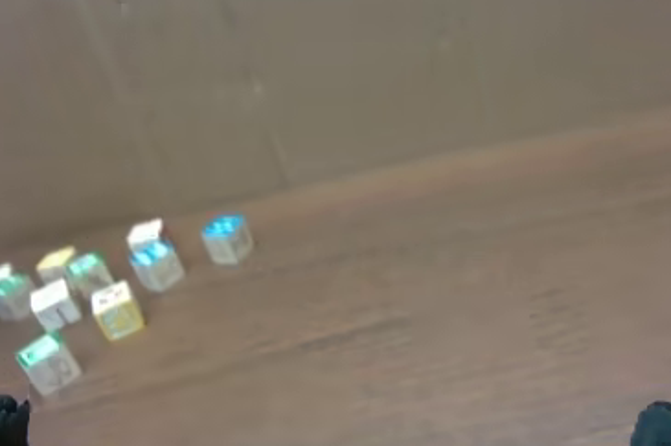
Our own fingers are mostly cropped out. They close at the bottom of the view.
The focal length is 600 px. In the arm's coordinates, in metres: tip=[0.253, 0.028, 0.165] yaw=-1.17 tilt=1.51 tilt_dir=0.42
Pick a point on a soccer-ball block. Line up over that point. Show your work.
Soccer-ball block: at (52, 369)
Where the gripper would land: below the image
Offset right in the image ≈ -0.268 m
Offset up in the image ≈ 0.256 m
Image right, in the arm's axes = (cos(yaw), sin(yaw)) = (cos(-1.17), sin(-1.17)) = (0.390, -0.921)
Image up, in the arm's axes = (-sin(yaw), cos(yaw)) = (0.921, 0.390)
Move = offset right * image right + offset up * image up = -0.268 * (0.390, -0.921) + 0.256 * (0.921, 0.390) = (0.131, 0.347) m
Goal = tip + move = (0.253, 0.028) + (0.131, 0.347) = (0.384, 0.375) m
Length of the move = sqrt(0.131^2 + 0.347^2) = 0.371 m
Lined up already (within 0.02 m)? 0.371 >= 0.02, so no
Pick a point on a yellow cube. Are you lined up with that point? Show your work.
Yellow cube: at (114, 305)
Where the gripper would land: below the image
Offset right in the image ≈ -0.233 m
Offset up in the image ≈ 0.307 m
Image right, in the arm's axes = (cos(yaw), sin(yaw)) = (cos(-1.17), sin(-1.17)) = (0.390, -0.921)
Image up, in the arm's axes = (-sin(yaw), cos(yaw)) = (0.921, 0.390)
Move = offset right * image right + offset up * image up = -0.233 * (0.390, -0.921) + 0.307 * (0.921, 0.390) = (0.192, 0.334) m
Goal = tip + move = (0.253, 0.028) + (0.192, 0.334) = (0.445, 0.362) m
Length of the move = sqrt(0.192^2 + 0.334^2) = 0.385 m
Lined up (within 0.02 m)? 0.385 >= 0.02, so no
